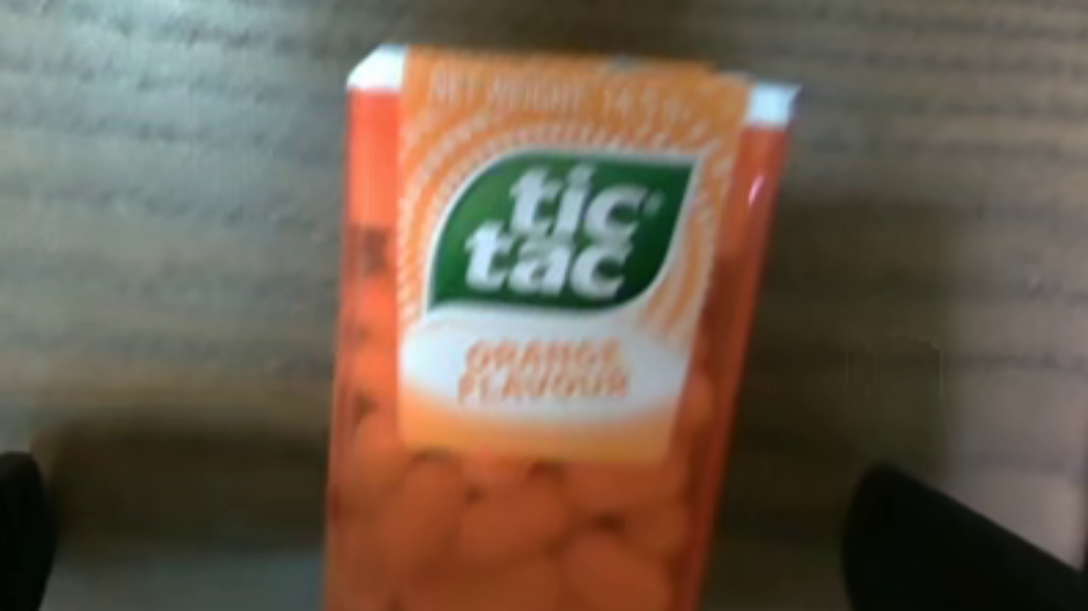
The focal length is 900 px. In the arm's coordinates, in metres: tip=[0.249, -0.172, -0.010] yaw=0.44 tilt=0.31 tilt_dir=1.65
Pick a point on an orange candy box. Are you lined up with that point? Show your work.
Orange candy box: at (549, 411)
Spot straight below the gripper: (431, 519)
Error right in the picture ≈ 0.008 m
Error up in the picture ≈ 0.024 m
Picture right, in the arm's axes = (cos(yaw), sin(yaw)) = (cos(0.44), sin(0.44)) = (0.905, 0.426)
Picture up, in the arm's axes = (-sin(yaw), cos(yaw)) = (-0.426, 0.905)
Move = error right × picture right + error up × picture up = 0.008 × (0.905, 0.426) + 0.024 × (-0.426, 0.905) = (-0.003, 0.025) m
Target = tip + move = (0.249, -0.172) + (-0.003, 0.025) = (0.246, -0.147) m
Length of the move = √((-0.003)² + 0.025²) = 0.025 m
Lined up (within 0.02 m)? 0.025 ≥ 0.02, so no
